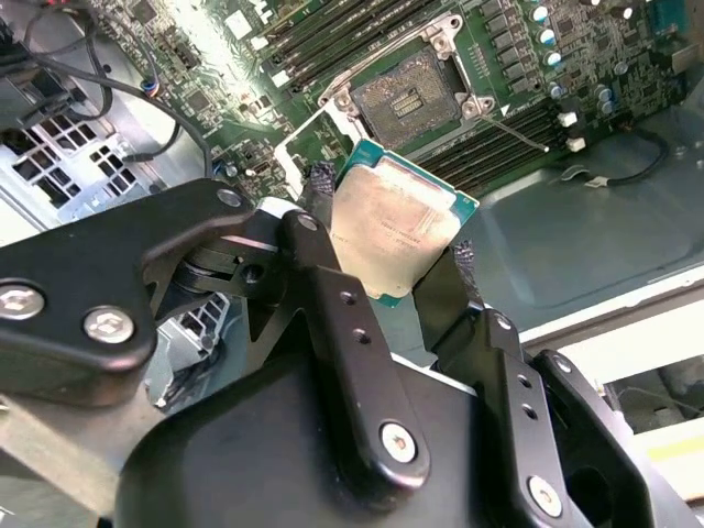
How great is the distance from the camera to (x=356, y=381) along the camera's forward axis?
0.068m

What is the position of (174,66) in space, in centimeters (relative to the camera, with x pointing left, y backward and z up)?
(11.5, -28.3, 12.8)

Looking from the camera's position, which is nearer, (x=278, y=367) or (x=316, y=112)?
(x=278, y=367)

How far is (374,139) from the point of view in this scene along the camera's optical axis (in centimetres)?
30.5

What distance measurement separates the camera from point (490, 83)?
28.3cm

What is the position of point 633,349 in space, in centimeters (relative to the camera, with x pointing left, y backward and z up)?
(-13.8, -21.1, -4.3)

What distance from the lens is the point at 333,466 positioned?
0.062 metres

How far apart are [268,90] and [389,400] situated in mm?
268

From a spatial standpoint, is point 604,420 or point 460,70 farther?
point 460,70

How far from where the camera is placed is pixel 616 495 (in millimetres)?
84

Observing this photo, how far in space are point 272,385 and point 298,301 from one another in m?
0.023

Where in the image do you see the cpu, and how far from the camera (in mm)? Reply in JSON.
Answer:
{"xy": [396, 227], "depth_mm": 142}

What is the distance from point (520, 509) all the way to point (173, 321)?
0.287m

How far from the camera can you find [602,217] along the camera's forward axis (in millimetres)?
255

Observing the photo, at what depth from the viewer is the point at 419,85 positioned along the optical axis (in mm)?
283

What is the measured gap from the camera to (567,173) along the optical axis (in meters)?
0.298

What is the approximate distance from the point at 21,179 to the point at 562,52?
334 mm

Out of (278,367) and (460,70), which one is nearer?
(278,367)
